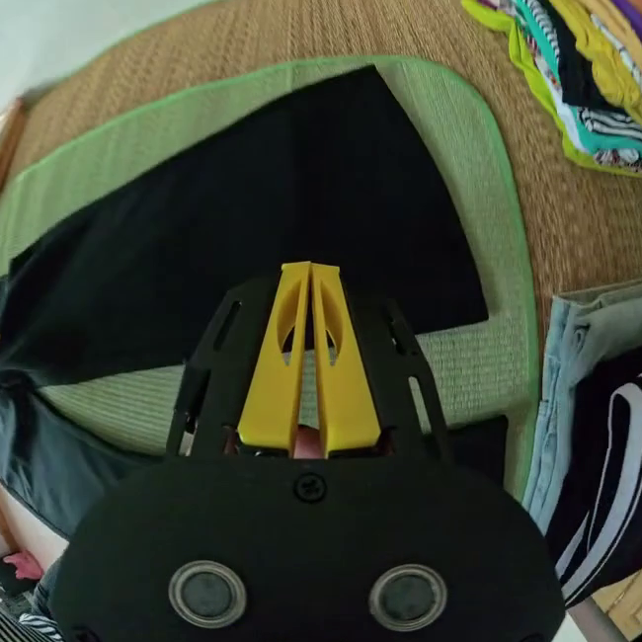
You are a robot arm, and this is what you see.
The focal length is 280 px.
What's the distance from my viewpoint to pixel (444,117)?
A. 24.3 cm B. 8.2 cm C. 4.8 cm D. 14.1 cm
A.

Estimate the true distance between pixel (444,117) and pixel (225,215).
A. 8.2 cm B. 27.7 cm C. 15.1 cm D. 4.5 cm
B.

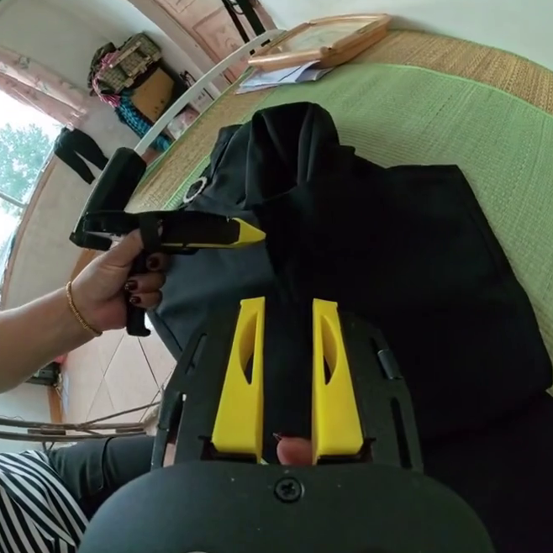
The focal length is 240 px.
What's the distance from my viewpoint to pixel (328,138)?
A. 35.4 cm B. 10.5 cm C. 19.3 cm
A.

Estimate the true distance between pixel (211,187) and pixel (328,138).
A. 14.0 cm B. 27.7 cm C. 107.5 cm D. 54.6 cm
B.

